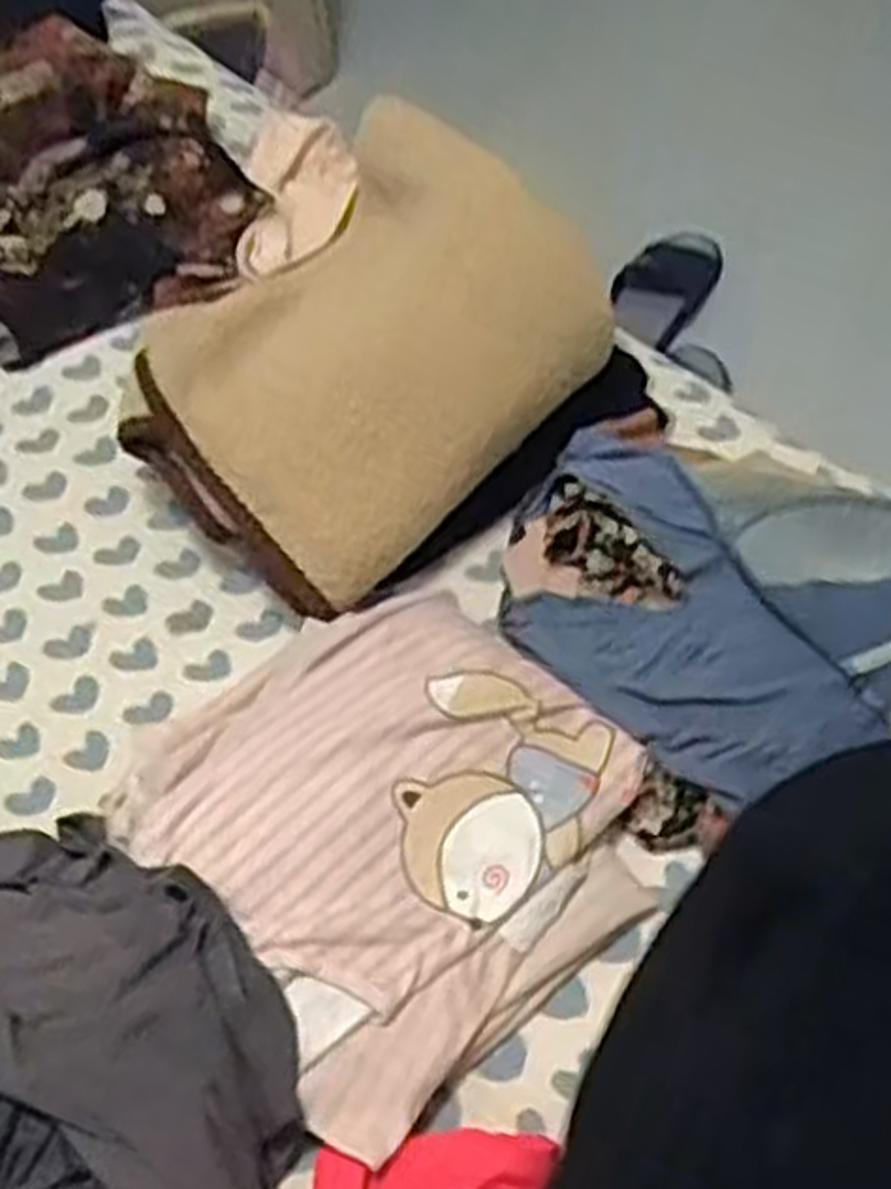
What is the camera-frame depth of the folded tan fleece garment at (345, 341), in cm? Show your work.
Edges: (194, 517), (527, 187)
Physical size across the line of sight ≈ 31.2 cm
Size in pixels = √((527 - 194)² + (517 - 187)²) = 469 px
Focal length ≈ 1320 px
Distance = focal length × physical size / size in pixels = 1320 × 31.2 / 469 = 87.8 cm
